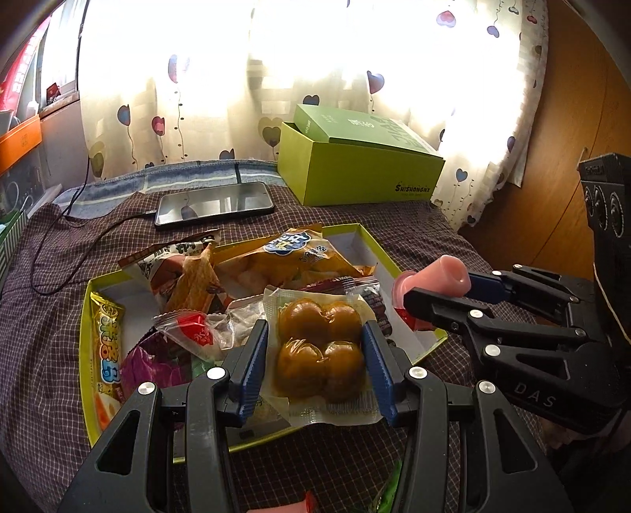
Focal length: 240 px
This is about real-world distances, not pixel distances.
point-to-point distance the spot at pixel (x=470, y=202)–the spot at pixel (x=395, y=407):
91.6 centimeters.
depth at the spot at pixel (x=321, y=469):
11.9 centimeters.
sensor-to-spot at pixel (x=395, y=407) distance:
6.5 centimeters.
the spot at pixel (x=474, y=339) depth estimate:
8.7 centimeters.
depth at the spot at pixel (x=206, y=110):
35.8 centimeters.
